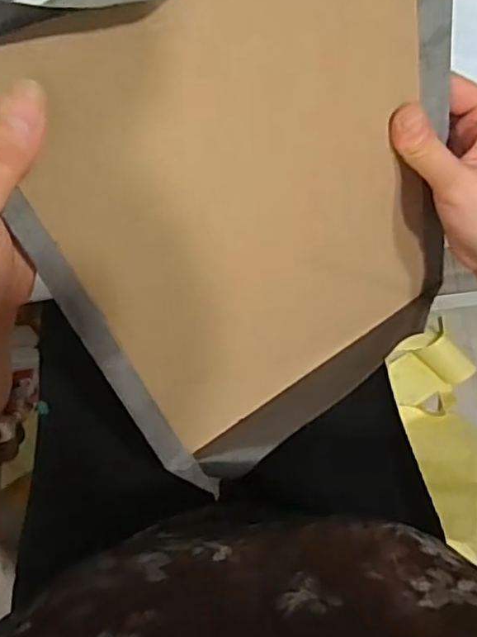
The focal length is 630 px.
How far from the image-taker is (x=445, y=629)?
280 millimetres

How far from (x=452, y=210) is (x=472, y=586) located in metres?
0.193

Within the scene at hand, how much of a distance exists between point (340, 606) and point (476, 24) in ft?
1.845

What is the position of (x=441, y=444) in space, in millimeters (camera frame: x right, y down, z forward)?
(326, 203, 1063)

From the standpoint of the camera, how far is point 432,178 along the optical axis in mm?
358

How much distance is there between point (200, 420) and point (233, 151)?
20.0 centimetres

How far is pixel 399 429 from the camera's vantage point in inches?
24.44

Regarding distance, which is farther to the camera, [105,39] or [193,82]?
[193,82]

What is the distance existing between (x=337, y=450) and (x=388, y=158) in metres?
0.292

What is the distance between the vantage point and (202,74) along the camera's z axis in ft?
0.872

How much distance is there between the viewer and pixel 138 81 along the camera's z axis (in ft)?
0.828

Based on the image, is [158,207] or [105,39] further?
[158,207]

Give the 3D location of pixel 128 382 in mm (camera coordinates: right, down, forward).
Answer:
(-65, 36, 362)

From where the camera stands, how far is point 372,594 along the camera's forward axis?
0.302 metres

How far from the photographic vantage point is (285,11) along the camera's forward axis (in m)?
0.272

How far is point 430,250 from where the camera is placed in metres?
0.456

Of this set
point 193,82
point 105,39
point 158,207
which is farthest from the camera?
point 158,207

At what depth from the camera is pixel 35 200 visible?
0.258 m

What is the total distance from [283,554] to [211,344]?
0.125 m

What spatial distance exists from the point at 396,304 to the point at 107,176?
267 mm

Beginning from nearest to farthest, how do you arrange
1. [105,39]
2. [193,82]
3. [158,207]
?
[105,39]
[193,82]
[158,207]

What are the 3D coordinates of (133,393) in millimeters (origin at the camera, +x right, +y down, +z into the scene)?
(-64, 43, 369)
